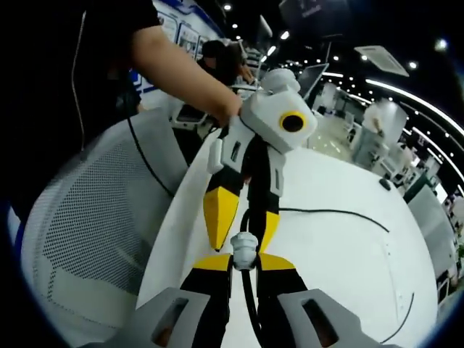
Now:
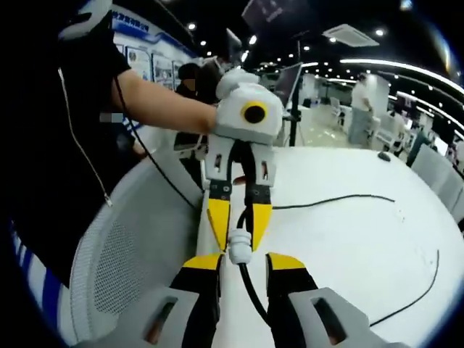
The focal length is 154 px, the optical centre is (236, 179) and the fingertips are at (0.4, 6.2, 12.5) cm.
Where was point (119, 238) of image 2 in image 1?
[83, 193]
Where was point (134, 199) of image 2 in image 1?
[109, 155]
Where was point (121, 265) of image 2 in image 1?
[78, 224]
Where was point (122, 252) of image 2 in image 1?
[84, 209]
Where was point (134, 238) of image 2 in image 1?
[98, 197]
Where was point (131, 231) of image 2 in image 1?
[99, 189]
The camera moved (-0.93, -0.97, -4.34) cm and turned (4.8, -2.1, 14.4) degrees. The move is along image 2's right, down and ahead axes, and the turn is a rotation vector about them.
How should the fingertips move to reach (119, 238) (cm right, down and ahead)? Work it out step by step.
In image 1: (83, 193)
Lens distortion: too large to triangulate
Estimated depth ~ 17.4 cm
Right of the camera ~ -18.3 cm
Down from the camera ~ 9.1 cm
Offset = (right, down, depth) - fingertips = (-18.3, 9.1, 17.4) - (0.4, 6.2, 12.5) = (-18.7, 2.9, 4.9) cm
Would the fingertips close on that exact spot? no
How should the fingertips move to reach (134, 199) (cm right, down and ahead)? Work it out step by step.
In image 1: (109, 155)
Lens distortion: too large to triangulate
Estimated depth ~ 22.7 cm
Right of the camera ~ -18.1 cm
Down from the camera ~ 3.6 cm
Offset = (right, down, depth) - fingertips = (-18.1, 3.6, 22.7) - (0.4, 6.2, 12.5) = (-18.5, -2.6, 10.2) cm
Would the fingertips close on that exact spot? no
